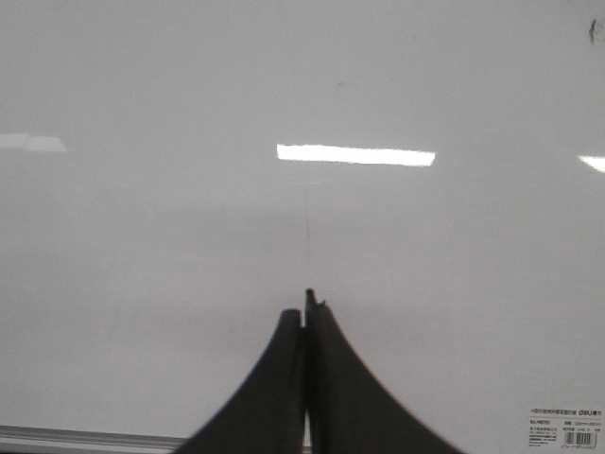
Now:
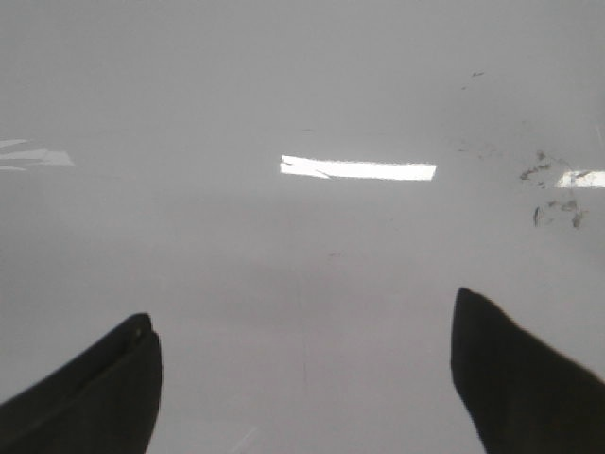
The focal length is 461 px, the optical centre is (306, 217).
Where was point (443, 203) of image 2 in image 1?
[479, 17]
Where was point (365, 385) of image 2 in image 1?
[381, 237]
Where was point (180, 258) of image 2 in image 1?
[155, 85]
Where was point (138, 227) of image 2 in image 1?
[104, 47]
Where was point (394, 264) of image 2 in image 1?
[418, 91]
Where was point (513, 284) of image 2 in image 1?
[564, 114]
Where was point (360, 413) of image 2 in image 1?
[375, 271]
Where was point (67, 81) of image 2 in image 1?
out of view
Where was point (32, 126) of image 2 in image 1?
out of view
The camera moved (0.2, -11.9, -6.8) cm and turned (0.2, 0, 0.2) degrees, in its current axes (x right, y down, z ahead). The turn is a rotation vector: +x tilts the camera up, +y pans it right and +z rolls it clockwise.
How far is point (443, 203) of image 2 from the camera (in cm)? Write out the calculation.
Match in image 1: (479, 17)
Lens distortion: small
Without the rotation = (479, 17) rotated by (-0.2, 0, -0.2) degrees = (478, 18)
Parallax in y = 18 - 203 = -185 px
Pixels from centre = 18 - 217 = -199 px
Depth = (focal length · move down - pixels from centre · move ahead) / parallax = (461 · (-11.9) - (-199) · (-6.8)) / (-185) = (-5485.9 - 1353.2) / (-185) = -6839.1 / (-185) = 37.0 cm
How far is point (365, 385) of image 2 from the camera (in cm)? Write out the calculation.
Match in image 1: (381, 237)
Lens distortion: small
Without the rotation = (381, 237) rotated by (-0.2, 0, -0.2) degrees = (381, 238)
Parallax in y = 238 - 385 = -147 px
Pixels from centre = 238 - 217 = 21 px
Depth = (focal length · move down - pixels from centre · move ahead) / parallax = (461 · (-11.9) - 21 · (-6.8)) / (-147) = (-5485.9 - (-142.8)) / (-147) = -5343.1 / (-147) = 36.3 cm
